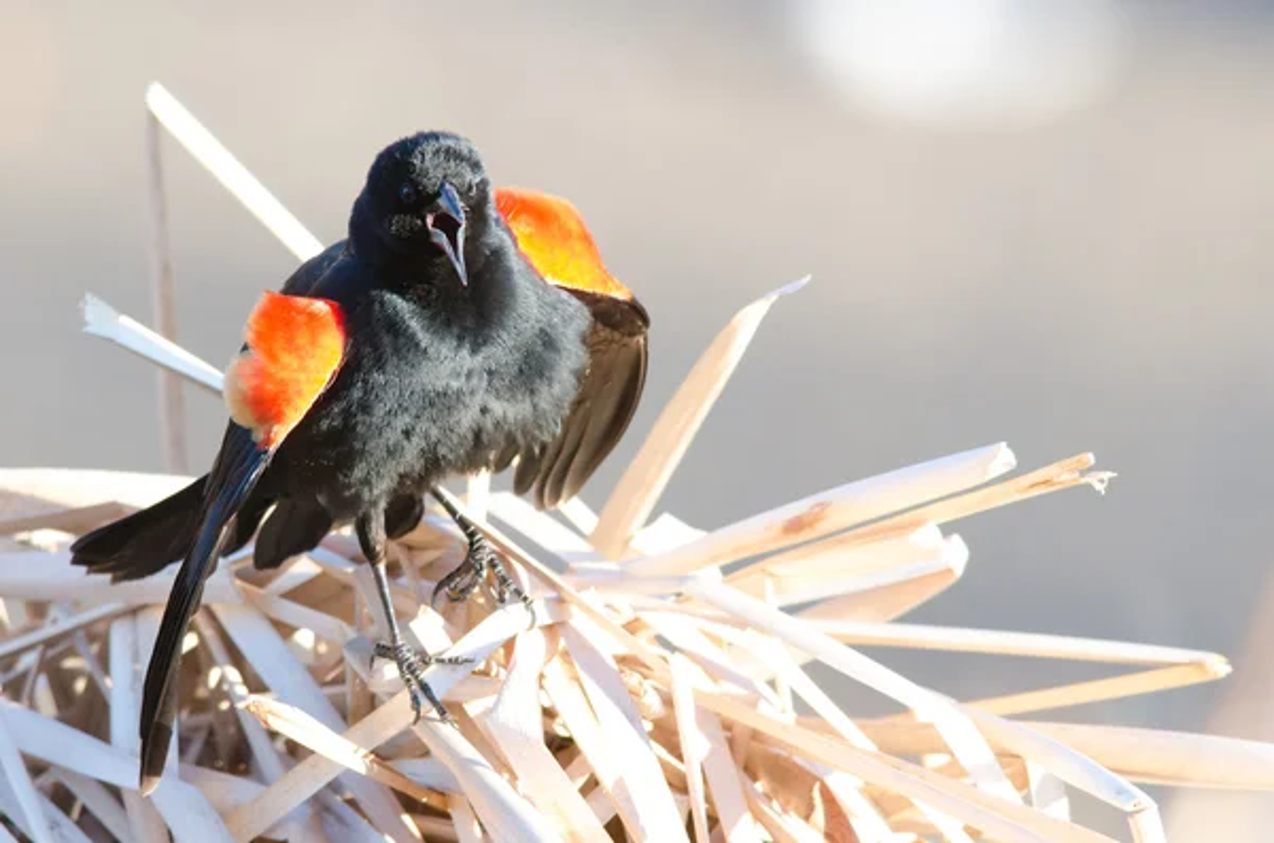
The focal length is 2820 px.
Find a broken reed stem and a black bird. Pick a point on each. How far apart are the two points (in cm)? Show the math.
Broken reed stem: at (164, 306), depth ≈ 65.8 cm
Black bird: at (398, 393), depth ≈ 59.0 cm
Offset across the image ≈ 6.4 cm
Depth offset = 65.8 - 59.0 = 6.8 cm
Total distance = √(offset across the image² + depth offset²) = √(6.4² + 6.8²) = 9.3 cm
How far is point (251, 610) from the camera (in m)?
0.583
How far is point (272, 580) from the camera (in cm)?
60.1
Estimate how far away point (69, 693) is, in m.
0.591
